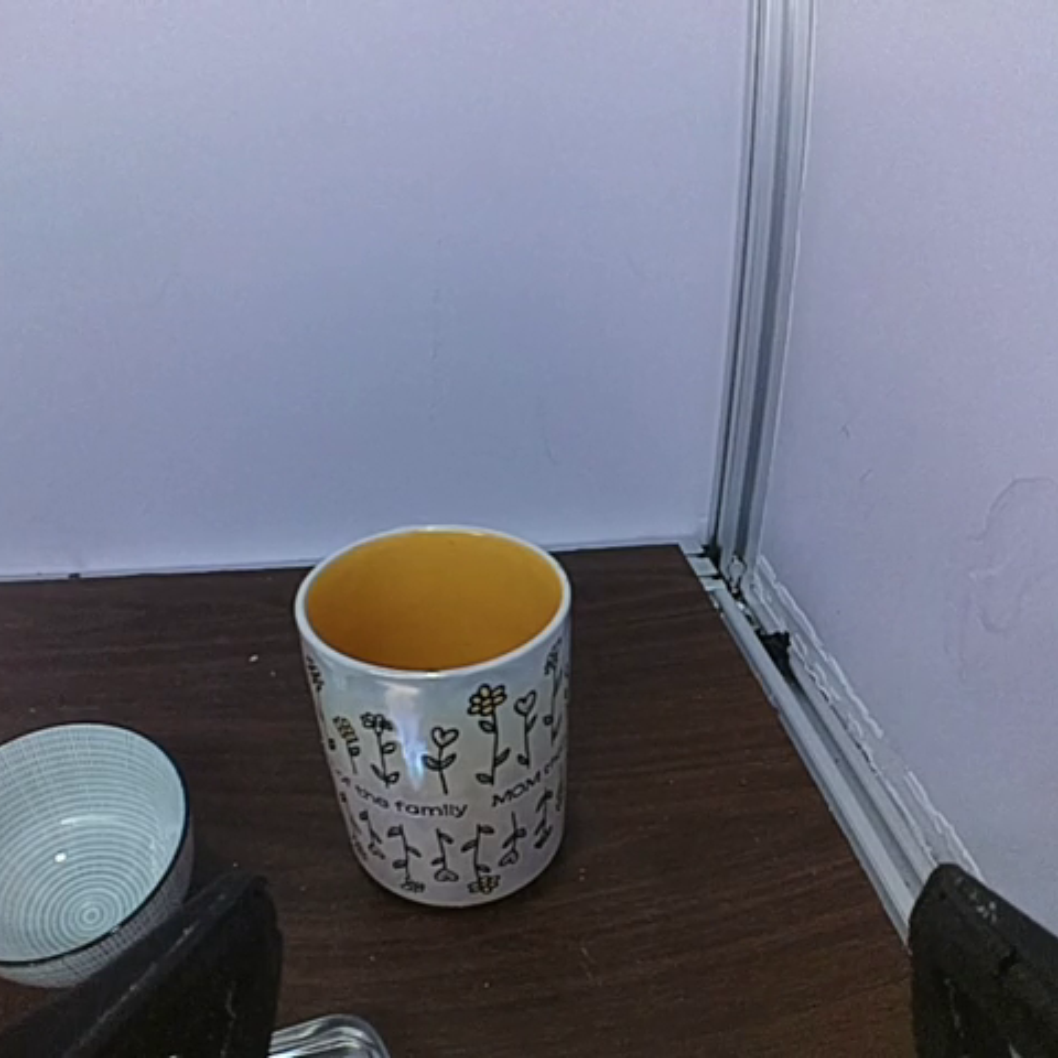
Do you know how wide the mug at (433, 629) is, in mm? Write numbers in words.
=> seventy-eight millimetres
Depth to the mug at (433, 629), please. (in mm) Write numbers in words.
=> two hundred seventy-four millimetres
At what distance from the camera does the bowl at (56, 843) appear, in mm? Write numbers in words.
=> two hundred twenty-seven millimetres
